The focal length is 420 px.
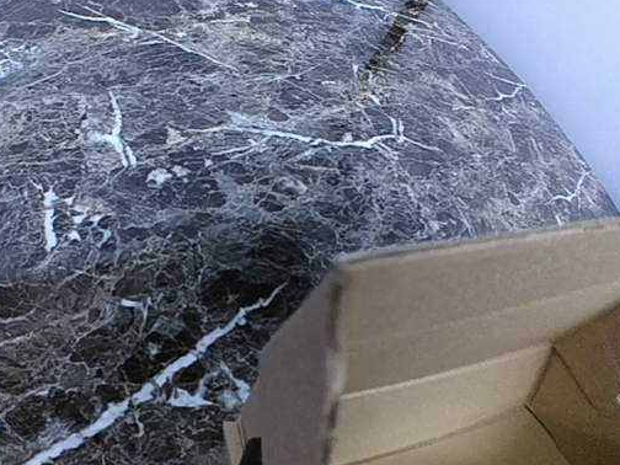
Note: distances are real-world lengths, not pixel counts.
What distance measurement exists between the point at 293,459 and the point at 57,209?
19.7 cm

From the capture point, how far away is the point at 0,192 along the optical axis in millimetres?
192

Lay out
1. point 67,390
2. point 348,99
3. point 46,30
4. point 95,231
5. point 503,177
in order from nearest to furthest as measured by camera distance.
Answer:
point 67,390, point 95,231, point 46,30, point 348,99, point 503,177

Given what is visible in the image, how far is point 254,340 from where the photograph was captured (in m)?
0.212

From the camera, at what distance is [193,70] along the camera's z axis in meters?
0.304

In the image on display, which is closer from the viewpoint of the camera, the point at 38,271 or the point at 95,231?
the point at 38,271

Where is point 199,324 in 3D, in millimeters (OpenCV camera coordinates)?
(-55, 47, 205)

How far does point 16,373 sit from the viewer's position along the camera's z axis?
0.502 feet

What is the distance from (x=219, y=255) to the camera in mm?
230

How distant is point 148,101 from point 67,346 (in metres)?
0.176

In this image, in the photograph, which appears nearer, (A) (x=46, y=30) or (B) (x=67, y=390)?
(B) (x=67, y=390)

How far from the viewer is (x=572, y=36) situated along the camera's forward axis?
0.572 metres

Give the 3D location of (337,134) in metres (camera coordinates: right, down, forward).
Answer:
(0.022, -0.077, 0.327)

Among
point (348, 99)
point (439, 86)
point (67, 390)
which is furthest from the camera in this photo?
point (439, 86)

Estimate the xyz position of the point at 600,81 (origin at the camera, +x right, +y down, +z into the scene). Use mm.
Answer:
(483, -242, 553)

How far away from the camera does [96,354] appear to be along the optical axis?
0.175 metres

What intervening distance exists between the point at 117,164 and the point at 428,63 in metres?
0.396

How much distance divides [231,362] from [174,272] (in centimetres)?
5.6

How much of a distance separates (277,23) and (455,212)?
25.0cm

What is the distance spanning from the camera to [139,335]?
189 millimetres

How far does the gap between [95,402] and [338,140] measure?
0.816ft

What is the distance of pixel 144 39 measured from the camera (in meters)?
0.302

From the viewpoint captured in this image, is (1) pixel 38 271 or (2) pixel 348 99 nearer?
(1) pixel 38 271
